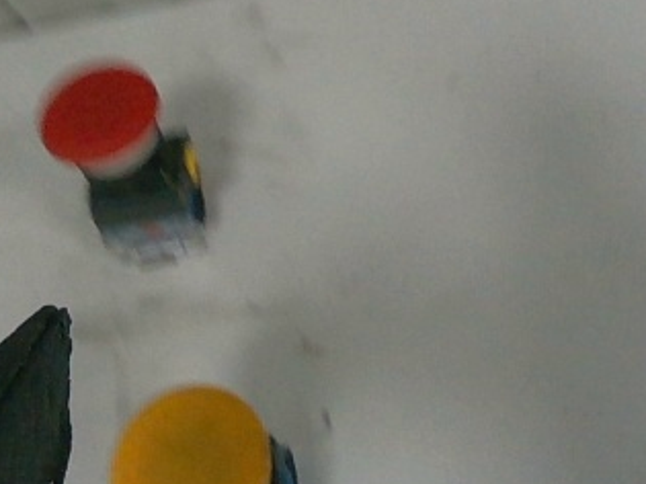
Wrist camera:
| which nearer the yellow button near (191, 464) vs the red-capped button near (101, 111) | yellow button |
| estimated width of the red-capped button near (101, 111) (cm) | 3.5 |
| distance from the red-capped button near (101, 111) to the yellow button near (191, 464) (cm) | 10.5 |
